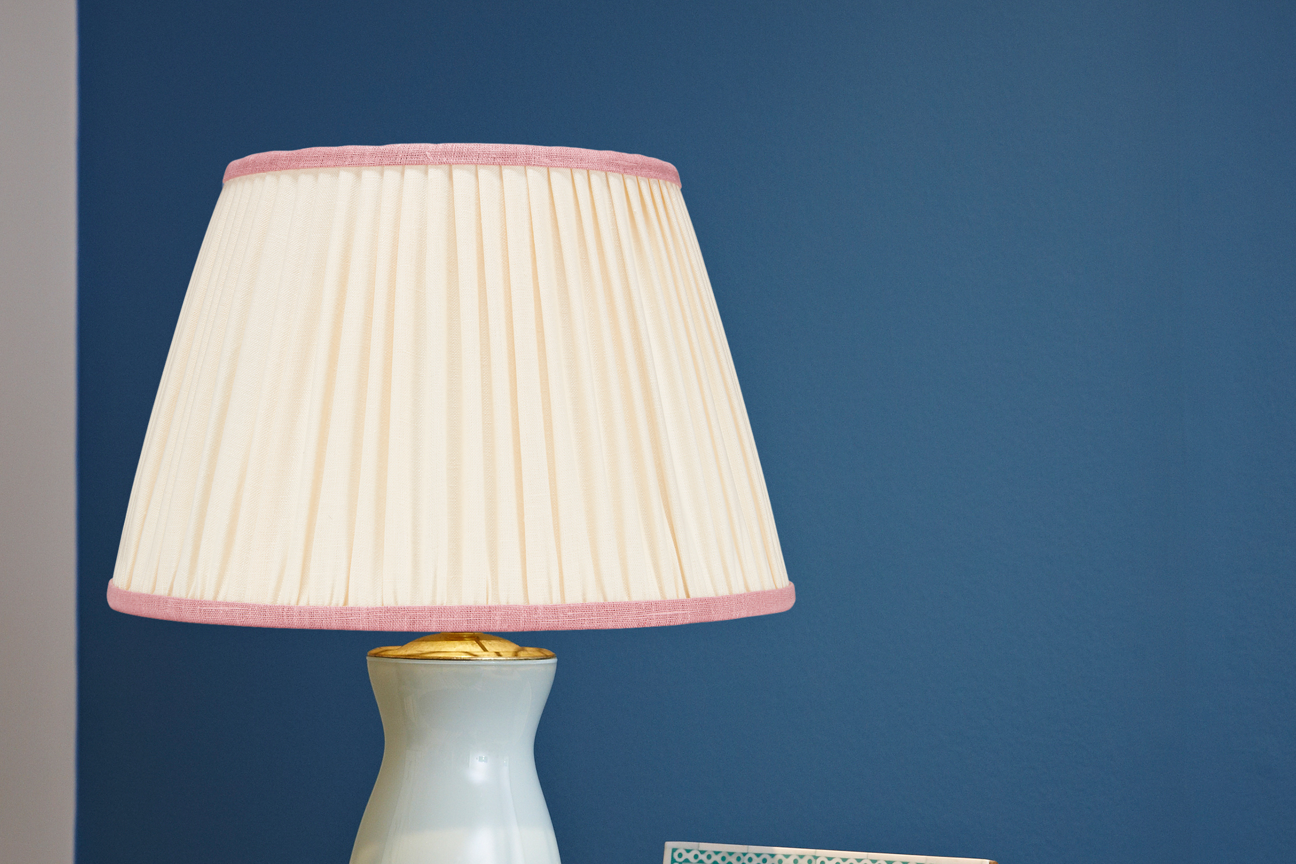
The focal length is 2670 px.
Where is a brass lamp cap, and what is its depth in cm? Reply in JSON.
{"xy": [463, 650], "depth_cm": 142.1}
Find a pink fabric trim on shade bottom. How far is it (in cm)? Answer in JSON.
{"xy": [463, 616], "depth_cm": 128.5}
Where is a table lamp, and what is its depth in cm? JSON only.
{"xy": [451, 516], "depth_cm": 129.9}
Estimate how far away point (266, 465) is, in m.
1.317
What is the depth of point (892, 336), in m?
1.920
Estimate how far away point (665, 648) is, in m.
1.980
